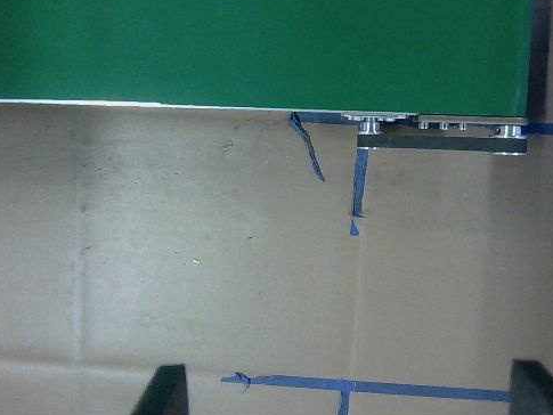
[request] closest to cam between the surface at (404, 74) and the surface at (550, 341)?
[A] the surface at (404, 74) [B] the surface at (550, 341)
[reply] A
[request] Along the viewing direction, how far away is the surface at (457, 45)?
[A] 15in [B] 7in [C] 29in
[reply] A
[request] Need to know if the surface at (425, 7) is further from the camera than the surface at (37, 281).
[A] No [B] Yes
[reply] A
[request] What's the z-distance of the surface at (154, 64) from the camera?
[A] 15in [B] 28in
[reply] A
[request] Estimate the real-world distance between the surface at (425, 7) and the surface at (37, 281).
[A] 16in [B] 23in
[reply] A
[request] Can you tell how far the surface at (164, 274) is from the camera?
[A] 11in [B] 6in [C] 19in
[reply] C
